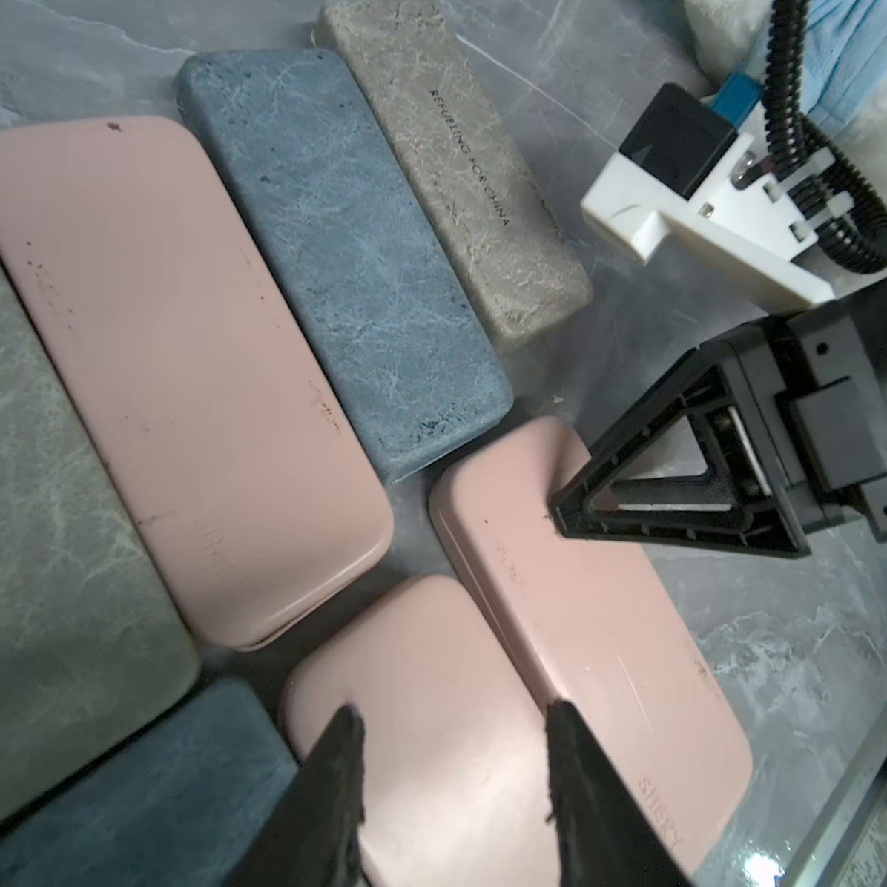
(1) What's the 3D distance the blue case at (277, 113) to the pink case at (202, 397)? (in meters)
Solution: 0.109 meters
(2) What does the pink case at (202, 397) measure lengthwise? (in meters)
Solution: 0.162 meters
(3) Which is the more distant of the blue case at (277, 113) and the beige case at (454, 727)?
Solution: The blue case
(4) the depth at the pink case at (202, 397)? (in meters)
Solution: 0.151 meters
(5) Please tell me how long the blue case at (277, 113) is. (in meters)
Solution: 0.161 meters
